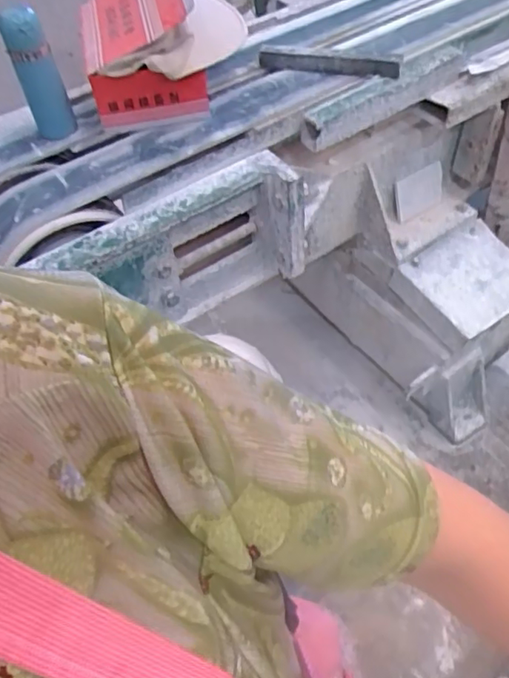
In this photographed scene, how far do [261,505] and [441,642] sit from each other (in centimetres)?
112.4

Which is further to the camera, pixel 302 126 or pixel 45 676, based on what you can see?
pixel 302 126

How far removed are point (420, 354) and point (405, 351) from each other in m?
0.049

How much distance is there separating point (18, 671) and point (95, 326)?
0.104m

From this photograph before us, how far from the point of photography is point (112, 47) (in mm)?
956

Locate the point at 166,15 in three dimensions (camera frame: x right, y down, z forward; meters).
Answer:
(-0.140, -0.517, 0.941)

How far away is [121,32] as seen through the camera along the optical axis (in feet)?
3.123

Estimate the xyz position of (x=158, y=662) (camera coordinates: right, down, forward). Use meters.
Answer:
(-0.033, 0.112, 0.208)

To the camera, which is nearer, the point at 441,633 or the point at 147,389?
the point at 147,389

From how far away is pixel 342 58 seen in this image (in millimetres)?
1103

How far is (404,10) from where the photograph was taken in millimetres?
1280

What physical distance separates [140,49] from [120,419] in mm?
886

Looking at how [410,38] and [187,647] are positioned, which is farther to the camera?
[410,38]

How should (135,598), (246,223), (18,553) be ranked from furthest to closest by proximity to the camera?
(246,223) > (135,598) > (18,553)

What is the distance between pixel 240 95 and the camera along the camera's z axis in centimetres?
108.8

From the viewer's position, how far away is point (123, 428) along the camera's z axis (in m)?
0.184

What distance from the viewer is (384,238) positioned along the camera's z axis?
51.22 inches

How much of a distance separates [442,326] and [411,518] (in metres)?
1.057

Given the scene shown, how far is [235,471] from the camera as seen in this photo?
223 mm

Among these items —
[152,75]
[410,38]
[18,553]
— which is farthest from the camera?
[410,38]

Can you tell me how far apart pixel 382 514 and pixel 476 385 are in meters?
1.300

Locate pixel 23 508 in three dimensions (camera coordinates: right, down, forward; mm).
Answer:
(-68, 50, 179)

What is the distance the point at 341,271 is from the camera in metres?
1.478
